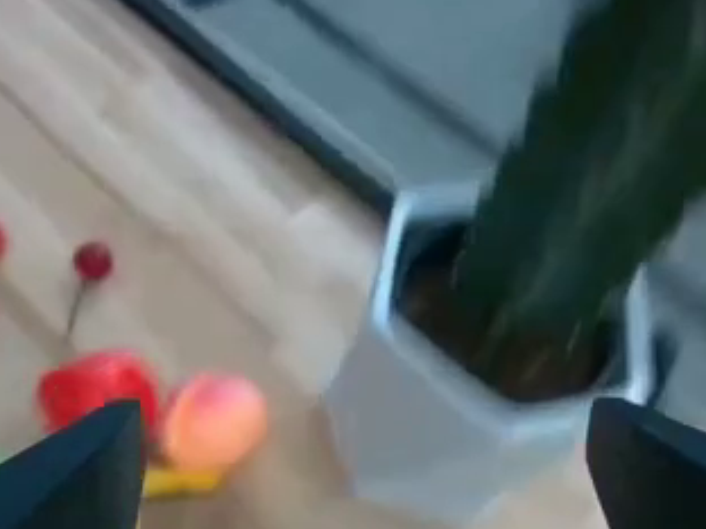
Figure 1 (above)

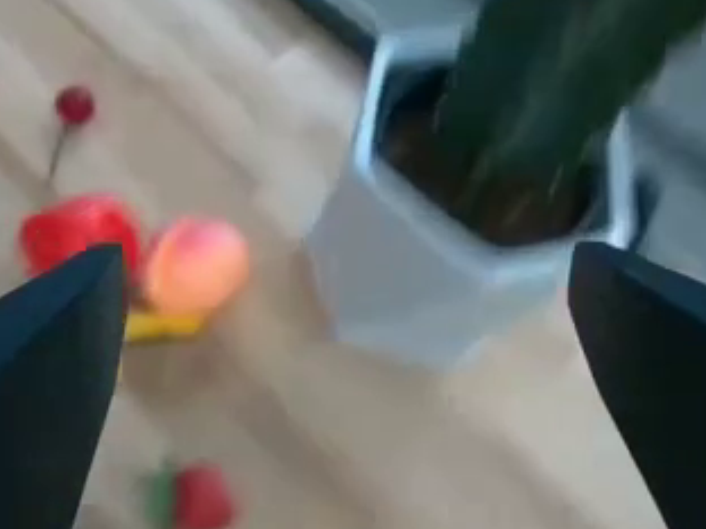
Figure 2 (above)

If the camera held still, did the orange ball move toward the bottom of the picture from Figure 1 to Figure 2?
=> no
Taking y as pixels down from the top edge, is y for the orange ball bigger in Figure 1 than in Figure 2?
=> yes
